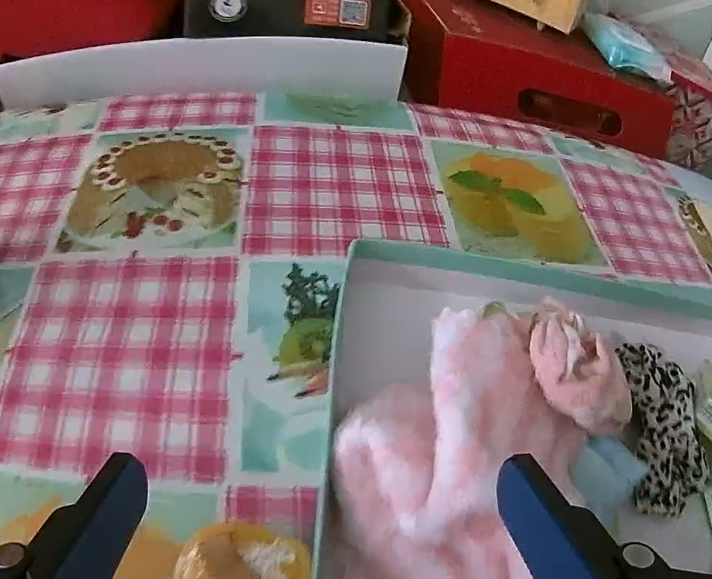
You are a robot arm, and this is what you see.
Operator: Is the fluffy pink towel at pixel (x=443, y=509) nearer than 5.5 cm to the camera or not?
Robot: No
Operator: I want to know how far the shallow teal-rimmed box at pixel (x=534, y=272) is from the camera. Answer in a sentence.
Robot: The shallow teal-rimmed box at pixel (x=534, y=272) has a depth from the camera of 24.0 cm.
Operator: Range to the pink scrunchie at pixel (x=580, y=371)? Answer in a sentence.
Robot: Measured from the camera, the pink scrunchie at pixel (x=580, y=371) is 13.7 cm away.
Operator: At what distance from the camera does the leopard-print scrunchie at pixel (x=664, y=425) appear? Answer in a sentence.
Robot: The leopard-print scrunchie at pixel (x=664, y=425) has a depth from the camera of 18.4 cm.
Operator: depth check: the spot at pixel (x=251, y=304) vs the spot at pixel (x=374, y=535), which is farther
Answer in a sentence.
Robot: Comparing the spot at pixel (x=251, y=304) with the spot at pixel (x=374, y=535), the object at greater depth is the spot at pixel (x=251, y=304).
Operator: Not the pixel distance, the real one: how far is the pink scrunchie at pixel (x=580, y=371) from the shallow teal-rimmed box at pixel (x=534, y=272)? Answer in a sentence.
Robot: The distance from the pink scrunchie at pixel (x=580, y=371) to the shallow teal-rimmed box at pixel (x=534, y=272) is 11.1 cm.
Operator: Quick one: depth of the spot at pixel (x=421, y=154)? Answer in a sentence.
Robot: The depth at the spot at pixel (x=421, y=154) is 32.8 cm.
Operator: Does the spot at pixel (x=75, y=67) fall at a range of less than 20 cm from the camera?
Robot: No
